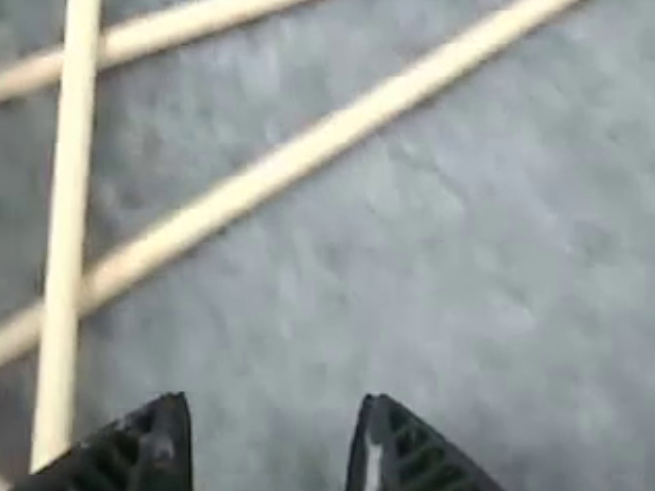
range to the carpet at pixel (620, 193) = 200 millimetres
distance the spot at (276, 127) to the carpet at pixel (620, 193) = 72 millimetres
the spot at (276, 108) distance from lens = 189 millimetres
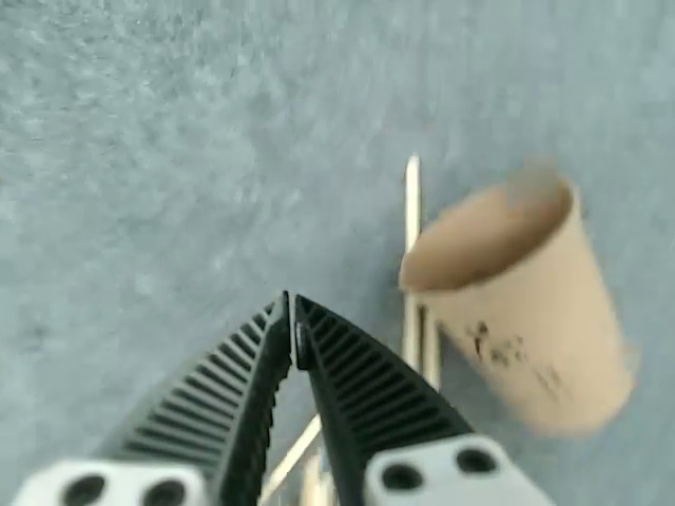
range to the grey felt table cover at pixel (158, 127) = 208 millimetres
distance the spot at (259, 389) to the spot at (87, 322) = 135 millimetres
the spot at (87, 322) distance from lens = 202 millimetres
